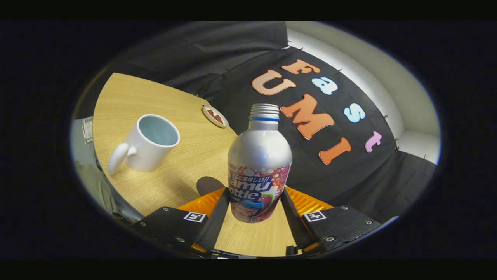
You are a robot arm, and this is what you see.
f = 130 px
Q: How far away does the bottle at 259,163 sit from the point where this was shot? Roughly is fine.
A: Roughly 104 millimetres from the viewpoint.
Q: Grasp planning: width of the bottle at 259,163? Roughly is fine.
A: Probably around 62 millimetres.
